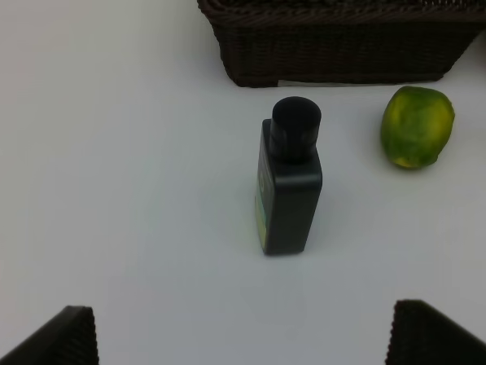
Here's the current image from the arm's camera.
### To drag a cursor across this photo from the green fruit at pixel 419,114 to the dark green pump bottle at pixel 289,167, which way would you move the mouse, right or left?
left

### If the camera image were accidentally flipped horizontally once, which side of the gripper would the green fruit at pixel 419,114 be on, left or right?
left

